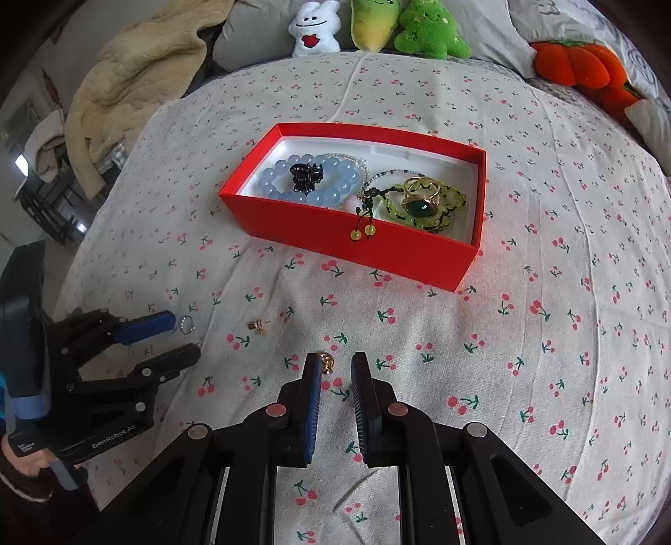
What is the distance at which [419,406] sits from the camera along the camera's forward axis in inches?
5.38

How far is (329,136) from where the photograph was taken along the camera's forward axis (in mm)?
187

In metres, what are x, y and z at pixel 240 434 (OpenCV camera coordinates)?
(-0.029, 0.042, 0.065)

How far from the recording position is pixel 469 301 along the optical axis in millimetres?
158

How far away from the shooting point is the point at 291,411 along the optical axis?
8.0cm

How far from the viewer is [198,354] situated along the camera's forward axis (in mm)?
169

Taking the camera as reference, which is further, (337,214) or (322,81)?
(322,81)

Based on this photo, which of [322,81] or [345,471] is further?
[322,81]

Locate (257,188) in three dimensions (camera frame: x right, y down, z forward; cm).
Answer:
(-6.3, -8.4, 18.5)

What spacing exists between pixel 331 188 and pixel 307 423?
0.477 feet

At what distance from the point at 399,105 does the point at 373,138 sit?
0.150 metres

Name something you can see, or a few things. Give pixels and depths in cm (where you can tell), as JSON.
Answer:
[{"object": "red box", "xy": [335, 234], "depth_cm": 16.1}, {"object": "matt woven cotton bedsheet", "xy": [545, 209], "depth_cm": 17.0}, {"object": "plush toys", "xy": [427, 29]}]

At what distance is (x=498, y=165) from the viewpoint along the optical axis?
20.0 centimetres

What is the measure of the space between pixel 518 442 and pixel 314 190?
0.215 meters

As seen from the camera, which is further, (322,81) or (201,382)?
(322,81)

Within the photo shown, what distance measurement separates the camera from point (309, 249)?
0.197 m

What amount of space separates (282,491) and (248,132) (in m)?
0.383

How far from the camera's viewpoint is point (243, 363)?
0.166m
